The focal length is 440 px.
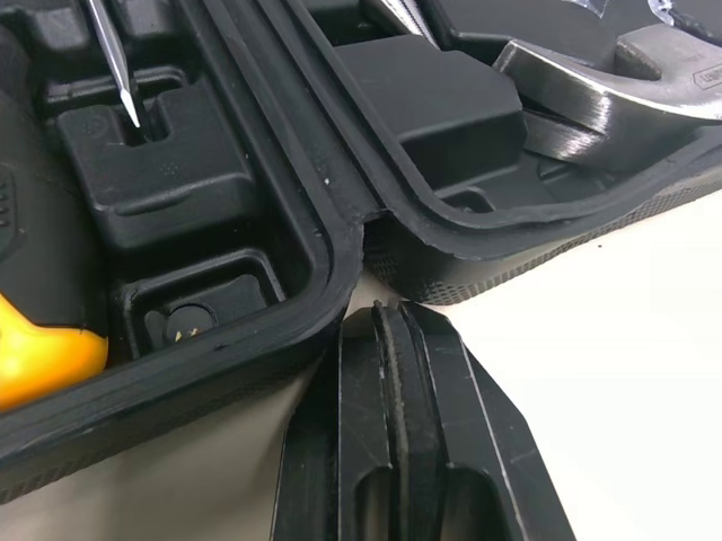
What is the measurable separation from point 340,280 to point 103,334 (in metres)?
0.040

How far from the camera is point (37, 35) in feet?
0.320

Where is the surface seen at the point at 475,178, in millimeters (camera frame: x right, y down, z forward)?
(28, -24, 112)

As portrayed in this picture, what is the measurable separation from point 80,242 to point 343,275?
0.152 ft

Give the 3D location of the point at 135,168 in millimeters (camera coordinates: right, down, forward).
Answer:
(-43, -20, 82)

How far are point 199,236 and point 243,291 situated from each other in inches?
0.58

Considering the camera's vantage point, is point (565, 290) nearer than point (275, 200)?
No

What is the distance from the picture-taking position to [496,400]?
0.066 meters

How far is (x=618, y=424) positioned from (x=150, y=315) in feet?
0.341

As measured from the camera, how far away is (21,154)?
7.5 cm

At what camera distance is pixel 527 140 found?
0.117 m

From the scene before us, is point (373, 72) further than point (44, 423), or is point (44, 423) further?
point (373, 72)

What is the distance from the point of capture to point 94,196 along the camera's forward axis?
78 mm

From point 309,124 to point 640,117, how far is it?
8.0cm

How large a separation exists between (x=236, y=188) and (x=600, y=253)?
98 mm

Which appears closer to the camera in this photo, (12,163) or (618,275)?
(12,163)

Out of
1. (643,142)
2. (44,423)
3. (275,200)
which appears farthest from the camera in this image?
(643,142)

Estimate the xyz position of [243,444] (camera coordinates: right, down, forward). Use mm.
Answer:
(-24, 34, 87)

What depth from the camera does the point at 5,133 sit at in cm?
7.5

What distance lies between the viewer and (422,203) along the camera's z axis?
0.076m

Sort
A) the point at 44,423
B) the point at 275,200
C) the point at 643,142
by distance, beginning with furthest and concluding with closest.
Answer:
the point at 643,142, the point at 275,200, the point at 44,423

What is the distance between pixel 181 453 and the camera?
8.5 cm

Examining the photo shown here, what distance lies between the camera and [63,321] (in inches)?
2.51
